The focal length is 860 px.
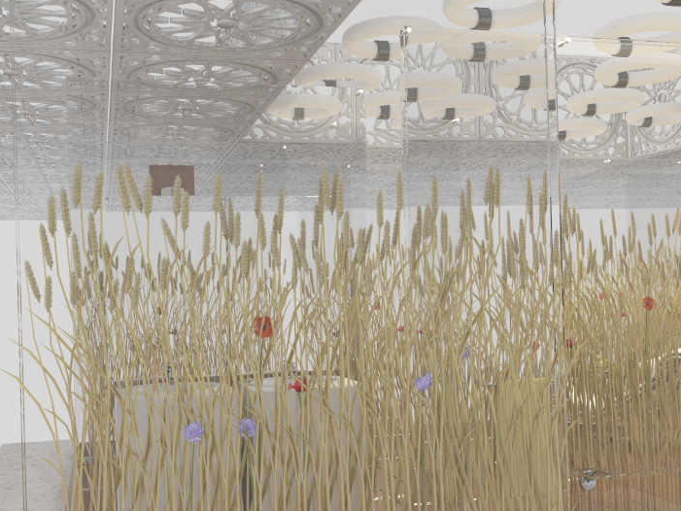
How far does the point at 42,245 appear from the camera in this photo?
8.40ft

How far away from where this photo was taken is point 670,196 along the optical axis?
15.1ft

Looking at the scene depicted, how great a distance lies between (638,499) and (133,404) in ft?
9.85

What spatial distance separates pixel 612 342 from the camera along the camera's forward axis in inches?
176

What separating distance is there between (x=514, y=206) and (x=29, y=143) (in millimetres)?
1586

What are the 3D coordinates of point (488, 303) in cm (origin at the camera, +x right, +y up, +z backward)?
(50, -16, -294)

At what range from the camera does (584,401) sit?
4419 mm

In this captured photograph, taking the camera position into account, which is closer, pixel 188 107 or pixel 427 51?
pixel 188 107

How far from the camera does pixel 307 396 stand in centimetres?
275

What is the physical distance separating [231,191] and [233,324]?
42 cm

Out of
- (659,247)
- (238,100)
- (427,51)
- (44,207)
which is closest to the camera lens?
(44,207)

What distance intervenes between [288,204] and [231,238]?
0.70 feet

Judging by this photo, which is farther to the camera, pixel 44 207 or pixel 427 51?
pixel 427 51

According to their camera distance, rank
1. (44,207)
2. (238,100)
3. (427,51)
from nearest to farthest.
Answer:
(44,207) < (238,100) < (427,51)

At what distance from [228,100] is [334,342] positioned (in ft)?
2.76

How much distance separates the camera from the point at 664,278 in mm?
4586

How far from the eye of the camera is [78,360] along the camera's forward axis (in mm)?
2569

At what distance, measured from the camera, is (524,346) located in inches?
117

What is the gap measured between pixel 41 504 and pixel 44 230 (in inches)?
31.9

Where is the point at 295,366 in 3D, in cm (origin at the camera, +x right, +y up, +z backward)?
(-14, -36, -275)

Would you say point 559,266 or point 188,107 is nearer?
point 188,107

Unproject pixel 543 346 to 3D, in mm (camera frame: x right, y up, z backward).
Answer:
(707, -316, -2989)

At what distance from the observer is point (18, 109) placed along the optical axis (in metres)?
2.56
